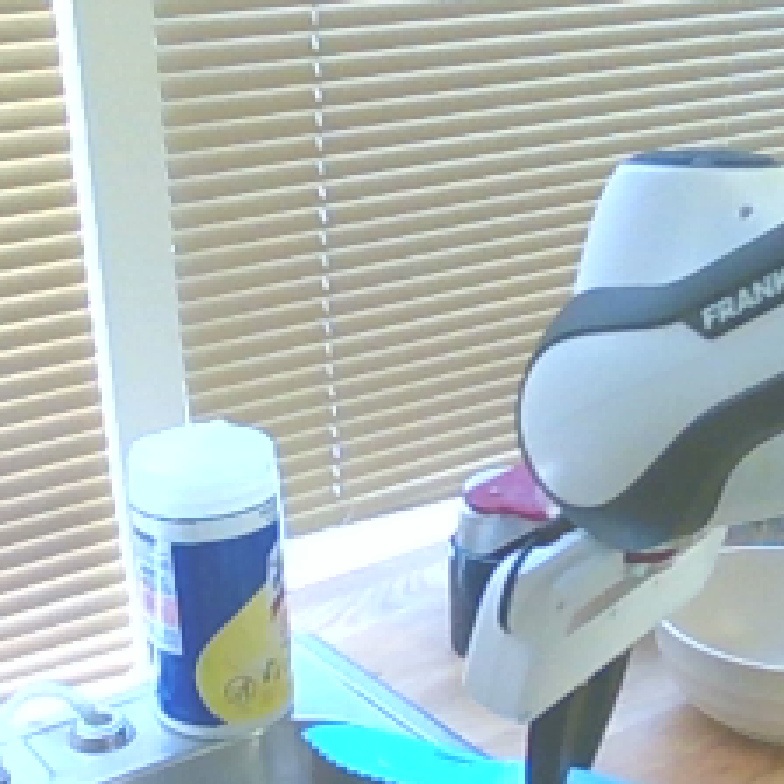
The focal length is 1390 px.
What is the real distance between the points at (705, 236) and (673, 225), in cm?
1.4
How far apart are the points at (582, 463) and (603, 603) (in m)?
0.18
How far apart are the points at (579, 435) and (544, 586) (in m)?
0.13
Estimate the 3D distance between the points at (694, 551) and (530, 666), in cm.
15.8
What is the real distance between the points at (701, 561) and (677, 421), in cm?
29.0
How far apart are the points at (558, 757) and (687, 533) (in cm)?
25.4
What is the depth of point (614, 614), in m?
0.69
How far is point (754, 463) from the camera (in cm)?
49.4
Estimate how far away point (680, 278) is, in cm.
59.5
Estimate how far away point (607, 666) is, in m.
0.73
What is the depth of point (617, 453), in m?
0.51
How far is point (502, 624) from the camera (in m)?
0.64
